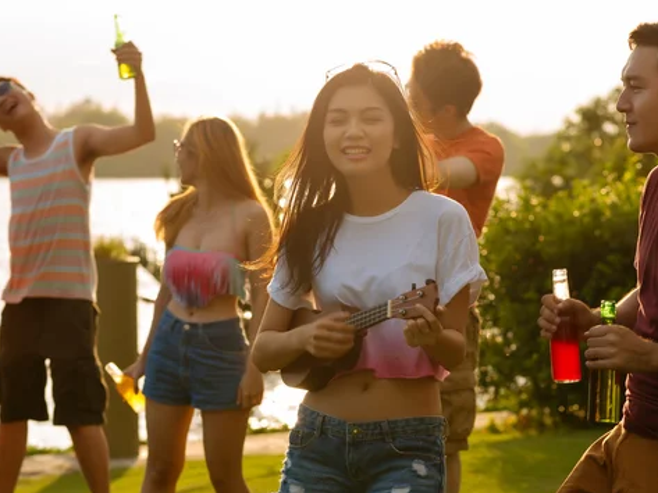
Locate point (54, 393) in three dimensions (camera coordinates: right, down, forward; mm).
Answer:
(-1357, 730, 7754)

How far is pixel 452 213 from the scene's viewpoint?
4391 millimetres

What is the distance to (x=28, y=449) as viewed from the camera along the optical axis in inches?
441

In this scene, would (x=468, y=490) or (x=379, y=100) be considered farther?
(x=468, y=490)

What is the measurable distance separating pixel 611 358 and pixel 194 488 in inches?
219

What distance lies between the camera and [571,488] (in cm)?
432

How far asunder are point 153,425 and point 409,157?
8.48 feet

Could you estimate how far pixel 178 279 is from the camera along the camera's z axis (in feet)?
22.0

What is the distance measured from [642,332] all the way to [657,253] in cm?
22

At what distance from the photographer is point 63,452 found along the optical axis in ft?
36.8

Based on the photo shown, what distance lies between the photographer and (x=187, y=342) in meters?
6.66

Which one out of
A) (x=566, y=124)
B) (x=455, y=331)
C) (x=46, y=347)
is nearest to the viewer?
(x=455, y=331)

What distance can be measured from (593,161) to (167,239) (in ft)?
83.4

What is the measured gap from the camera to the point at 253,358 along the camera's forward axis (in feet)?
14.6

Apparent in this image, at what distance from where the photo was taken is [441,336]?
4114 mm

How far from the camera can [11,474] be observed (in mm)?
7751

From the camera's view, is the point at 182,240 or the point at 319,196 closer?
the point at 319,196

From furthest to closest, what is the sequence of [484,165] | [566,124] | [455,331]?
[566,124]
[484,165]
[455,331]

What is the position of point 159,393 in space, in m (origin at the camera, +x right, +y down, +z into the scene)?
(-0.72, 0.63, 6.67)

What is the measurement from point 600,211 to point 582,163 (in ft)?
71.3

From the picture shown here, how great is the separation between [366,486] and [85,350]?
367 cm

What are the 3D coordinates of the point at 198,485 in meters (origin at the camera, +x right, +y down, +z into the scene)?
(-0.77, 1.41, 9.23)
